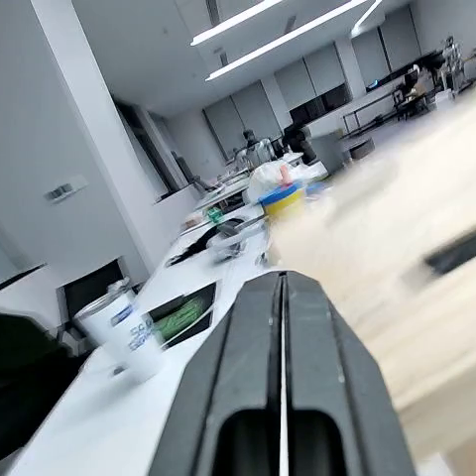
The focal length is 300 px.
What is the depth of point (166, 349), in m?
0.650
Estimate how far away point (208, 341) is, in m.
0.068
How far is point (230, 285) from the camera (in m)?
0.818
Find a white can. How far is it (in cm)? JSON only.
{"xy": [110, 319], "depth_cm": 52.9}
